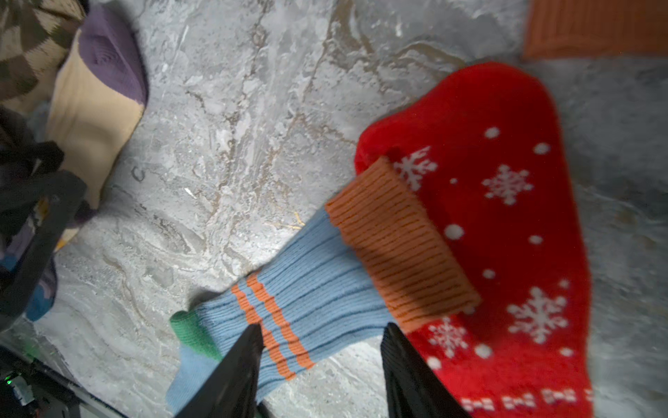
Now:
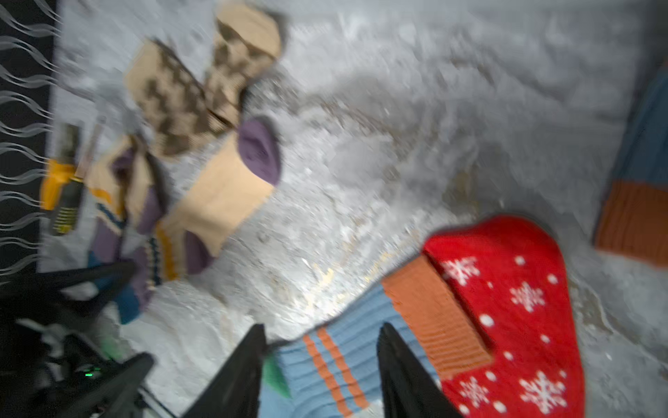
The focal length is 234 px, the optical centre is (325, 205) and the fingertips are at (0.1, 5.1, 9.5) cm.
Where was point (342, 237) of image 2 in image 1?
[221, 145]
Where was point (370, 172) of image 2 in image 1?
[234, 43]
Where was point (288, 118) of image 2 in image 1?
out of view
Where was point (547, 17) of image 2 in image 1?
out of view
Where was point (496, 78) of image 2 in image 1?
out of view
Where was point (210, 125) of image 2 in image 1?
[42, 25]
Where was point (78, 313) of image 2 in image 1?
out of view
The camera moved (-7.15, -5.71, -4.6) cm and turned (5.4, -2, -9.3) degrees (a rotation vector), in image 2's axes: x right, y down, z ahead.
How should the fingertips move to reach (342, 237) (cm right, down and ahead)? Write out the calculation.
Same point in image 1: (221, 145)
Lens distortion: small
With the camera's turn undone = (221, 145) rotated by (-5.4, 2, 9.3) degrees = (242, 154)
Parallax in x = 242 − 342 = -100 px
Pixels from centre = 242 − 325 = -83 px
Depth = (focal length × move right − pixels from centre × move ahead) / parallax = (234 × (-7.15) − (-83) × (-4.6)) / (-100) = (-1673.1 − 381.8) / (-100) = -2054.9 / (-100) = 20.5 cm
Right of the camera ≈ 1.5 cm
Down from the camera ≈ 2.5 cm
Offset = (right, down, depth) − fingertips = (1.5, 2.5, 20.5) − (0.1, 5.1, 9.5) = (1.4, -2.6, 11.0) cm
Between the fingers? no
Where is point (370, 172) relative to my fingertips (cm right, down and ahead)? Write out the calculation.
Same point in image 1: (234, 43)
Lens distortion: small
With the camera's turn undone = (234, 43) rotated by (-5.4, 2, 9.3) degrees = (272, 64)
Parallax in y = 64 − 172 = -108 px
Pixels from centre = 64 − 205 = -141 px
Depth = (focal length × move down − pixels from centre × move ahead) / parallax = (234 × (-5.71) − (-141) × (-4.6)) / (-108) = (-1336.14 − 648.6) / (-108) = -1984.74 / (-108) = 18.4 cm
Right of the camera ≈ 3.5 cm
Down from the camera ≈ -2.4 cm
Offset = (right, down, depth) − fingertips = (3.5, -2.4, 18.4) − (0.1, 5.1, 9.5) = (3.4, -7.5, 8.9) cm
Between the fingers? no
